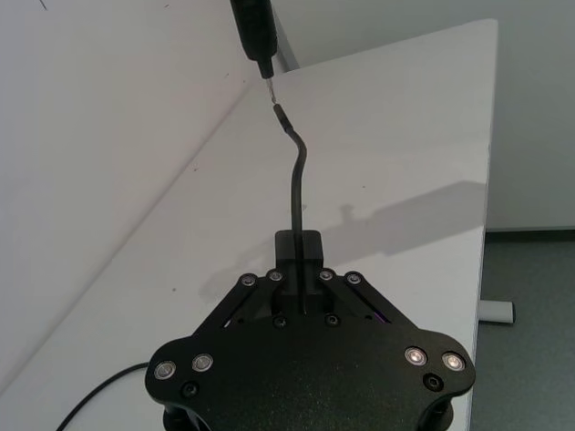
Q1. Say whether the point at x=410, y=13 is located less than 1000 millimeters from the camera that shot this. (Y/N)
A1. Y

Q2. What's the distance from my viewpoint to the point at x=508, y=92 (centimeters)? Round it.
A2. 82 centimeters

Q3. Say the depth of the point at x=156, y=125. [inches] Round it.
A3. 26 inches

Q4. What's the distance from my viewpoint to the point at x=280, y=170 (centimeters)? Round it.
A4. 55 centimeters

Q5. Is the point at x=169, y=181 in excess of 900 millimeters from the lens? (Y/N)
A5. N

